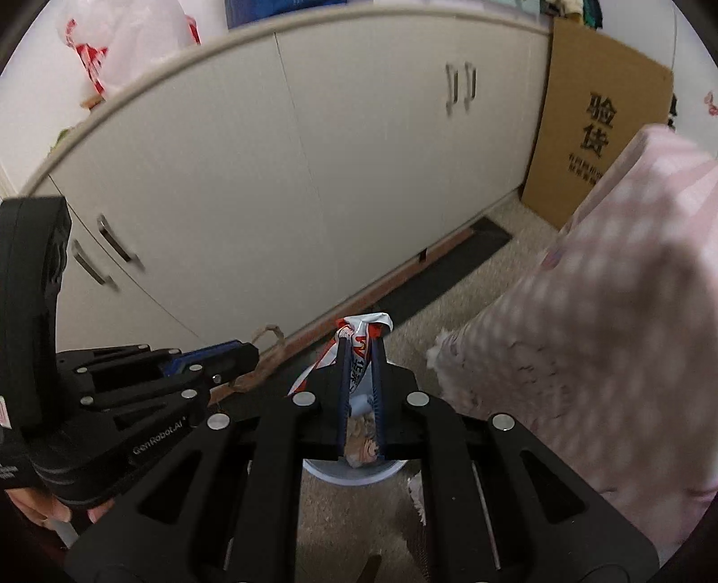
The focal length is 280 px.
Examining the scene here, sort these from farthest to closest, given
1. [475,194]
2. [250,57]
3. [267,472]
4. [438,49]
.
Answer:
1. [475,194]
2. [438,49]
3. [250,57]
4. [267,472]

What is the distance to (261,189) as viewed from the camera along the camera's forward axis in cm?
42.2

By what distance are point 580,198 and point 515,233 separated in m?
0.312

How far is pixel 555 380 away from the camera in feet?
0.489

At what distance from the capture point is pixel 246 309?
0.581 metres

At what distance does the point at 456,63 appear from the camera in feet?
1.443

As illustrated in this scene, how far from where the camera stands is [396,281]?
884mm

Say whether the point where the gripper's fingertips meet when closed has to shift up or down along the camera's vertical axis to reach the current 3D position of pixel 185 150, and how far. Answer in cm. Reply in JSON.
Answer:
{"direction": "up", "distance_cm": 21.3}

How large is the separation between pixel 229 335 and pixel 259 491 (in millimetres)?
637

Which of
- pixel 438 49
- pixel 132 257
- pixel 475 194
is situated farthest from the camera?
pixel 475 194

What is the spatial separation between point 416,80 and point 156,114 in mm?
455

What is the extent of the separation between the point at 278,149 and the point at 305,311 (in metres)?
0.438

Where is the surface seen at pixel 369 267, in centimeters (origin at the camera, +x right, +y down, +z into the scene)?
(2.3, -2.4, 75.5)

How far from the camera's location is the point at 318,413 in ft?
0.240

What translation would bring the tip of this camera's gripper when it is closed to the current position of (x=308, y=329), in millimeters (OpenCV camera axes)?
(-157, 122, 671)

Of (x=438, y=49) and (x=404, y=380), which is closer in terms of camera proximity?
(x=404, y=380)

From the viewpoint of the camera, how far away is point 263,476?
4.6 cm

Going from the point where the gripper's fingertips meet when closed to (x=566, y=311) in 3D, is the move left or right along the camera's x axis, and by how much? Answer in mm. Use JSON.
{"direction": "right", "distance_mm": 120}

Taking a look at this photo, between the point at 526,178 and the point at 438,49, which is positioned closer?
the point at 438,49

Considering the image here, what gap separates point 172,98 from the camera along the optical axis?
0.786 feet

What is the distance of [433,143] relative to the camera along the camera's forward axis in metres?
0.577

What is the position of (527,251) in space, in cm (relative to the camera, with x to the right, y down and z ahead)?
(61.8, -9.2, 89.4)

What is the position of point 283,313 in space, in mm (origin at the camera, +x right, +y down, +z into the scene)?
(-191, 92, 667)

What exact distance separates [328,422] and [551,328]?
151 mm

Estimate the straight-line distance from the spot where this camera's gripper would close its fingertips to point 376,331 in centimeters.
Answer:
1.3

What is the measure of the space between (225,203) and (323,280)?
330mm

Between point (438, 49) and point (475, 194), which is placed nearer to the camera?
point (438, 49)
